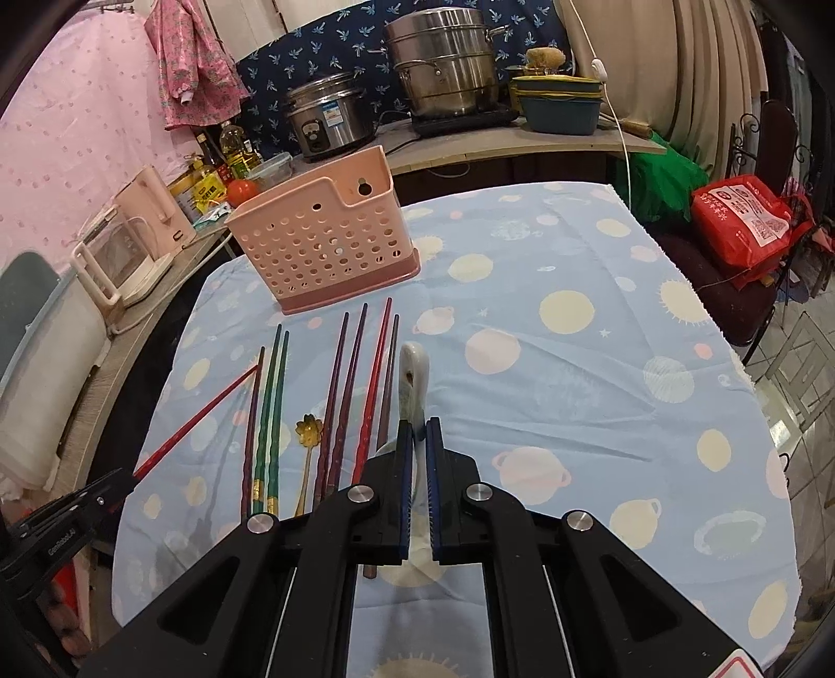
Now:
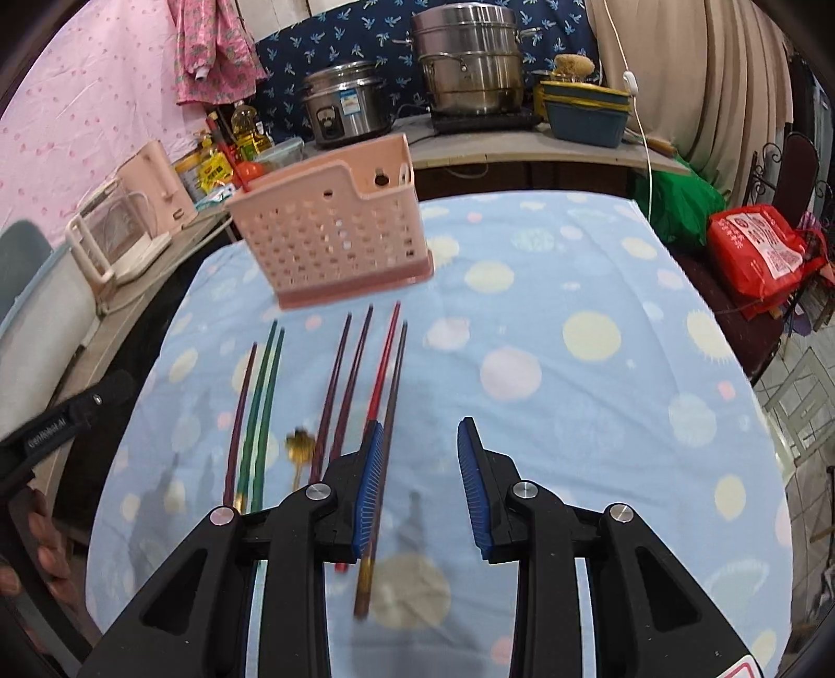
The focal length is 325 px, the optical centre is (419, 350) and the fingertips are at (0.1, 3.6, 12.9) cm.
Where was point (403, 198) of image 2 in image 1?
[386, 204]
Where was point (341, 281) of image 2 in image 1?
[336, 284]
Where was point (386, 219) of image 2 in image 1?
[372, 224]
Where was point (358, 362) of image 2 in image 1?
[357, 354]
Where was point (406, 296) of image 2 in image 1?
[396, 291]
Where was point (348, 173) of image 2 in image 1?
[333, 186]
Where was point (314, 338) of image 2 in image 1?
[316, 337]
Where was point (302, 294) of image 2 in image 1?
[302, 299]
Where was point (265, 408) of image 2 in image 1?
[276, 402]
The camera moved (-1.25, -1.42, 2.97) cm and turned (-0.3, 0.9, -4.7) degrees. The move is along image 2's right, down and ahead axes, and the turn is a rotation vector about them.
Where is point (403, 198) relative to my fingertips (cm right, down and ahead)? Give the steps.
In image 1: (386, 204)
Lens distortion: too large to triangulate
Depth by eye ≈ 26.9 cm
Right of the camera ≈ -1.4 cm
Down from the camera ≈ -13.7 cm
Offset = (right, down, depth) - fingertips = (-1.4, -13.7, 26.9) - (0.1, 3.6, 12.9) = (-1.5, -17.3, 14.0) cm
Between the fingers? no
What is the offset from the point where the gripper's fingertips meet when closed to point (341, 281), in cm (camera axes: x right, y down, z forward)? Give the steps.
In image 1: (336, 284)
Lens distortion: small
Corrected for the turn = (336, 284) rotated by (0.3, -0.9, 4.7) degrees = (336, 275)
Disparity in y = 275 - 281 = -6 px, too small to triangulate
Depth by eye ≈ 32.8 cm
Right of the camera ≈ -8.2 cm
Down from the camera ≈ -7.3 cm
Offset = (right, down, depth) - fingertips = (-8.2, -7.3, 32.8) - (0.1, 3.6, 12.9) = (-8.3, -10.9, 19.9) cm
Between the fingers? no
